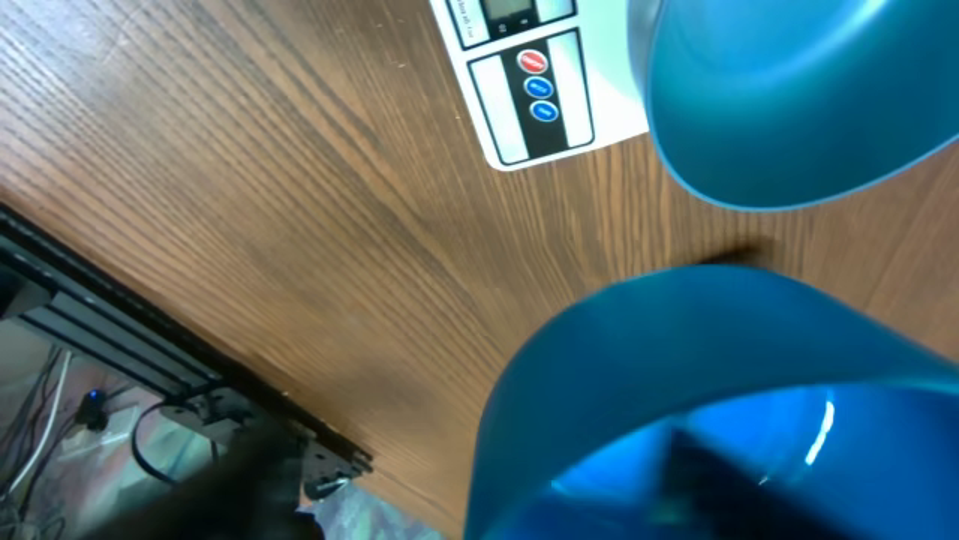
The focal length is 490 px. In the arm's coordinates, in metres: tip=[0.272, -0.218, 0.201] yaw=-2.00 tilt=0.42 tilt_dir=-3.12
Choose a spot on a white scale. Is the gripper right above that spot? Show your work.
White scale: at (537, 50)
Spot straight below the gripper: (399, 24)
Offset right in the image ≈ 0.064 m
Offset up in the image ≈ -0.008 m
Image right, in the arm's axes = (cos(yaw), sin(yaw)) = (cos(-2.00), sin(-2.00)) = (-0.416, -0.909)
Image up, in the arm's axes = (-sin(yaw), cos(yaw)) = (0.909, -0.416)
Move = offset right · image right + offset up · image up = 0.064 · (-0.416, -0.909) + (-0.008) · (0.909, -0.416) = (-0.034, -0.055) m
Target = tip + move = (0.272, -0.218) + (-0.034, -0.055) = (0.238, -0.273) m
Length of the move = √((-0.034)² + (-0.055)²) = 0.065 m
Lined up (within 0.02 m)? 0.065 ≥ 0.02, so no
